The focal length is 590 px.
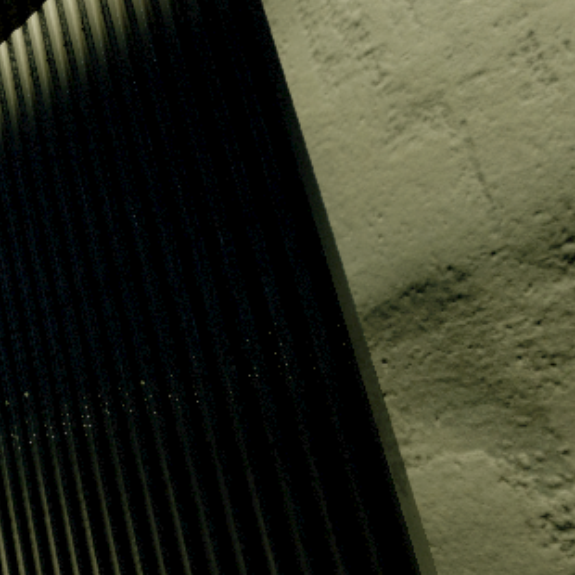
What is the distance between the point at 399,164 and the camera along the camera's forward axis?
950mm

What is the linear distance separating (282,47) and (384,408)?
2.17ft

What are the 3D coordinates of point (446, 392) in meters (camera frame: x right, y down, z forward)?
(0.24, 0.16, 0.90)

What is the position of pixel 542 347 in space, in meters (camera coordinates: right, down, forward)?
(0.35, 0.08, 0.83)

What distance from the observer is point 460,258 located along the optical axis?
89 centimetres

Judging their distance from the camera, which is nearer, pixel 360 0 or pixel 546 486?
pixel 546 486

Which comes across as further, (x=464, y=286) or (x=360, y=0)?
(x=360, y=0)

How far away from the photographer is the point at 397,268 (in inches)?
37.2

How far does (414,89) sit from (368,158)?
126 millimetres

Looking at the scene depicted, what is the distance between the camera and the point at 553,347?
0.82 meters

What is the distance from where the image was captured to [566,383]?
2.66ft

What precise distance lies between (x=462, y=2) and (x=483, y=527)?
78 cm

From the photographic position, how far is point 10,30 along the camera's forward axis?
1.86 meters

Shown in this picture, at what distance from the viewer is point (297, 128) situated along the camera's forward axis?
3.50ft

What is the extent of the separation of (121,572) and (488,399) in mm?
1146

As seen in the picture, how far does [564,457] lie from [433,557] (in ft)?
0.83

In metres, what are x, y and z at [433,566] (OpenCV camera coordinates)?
(0.22, 0.43, 0.90)

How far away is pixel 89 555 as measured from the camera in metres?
1.60

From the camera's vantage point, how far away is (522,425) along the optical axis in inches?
33.0

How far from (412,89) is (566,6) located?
0.23 meters
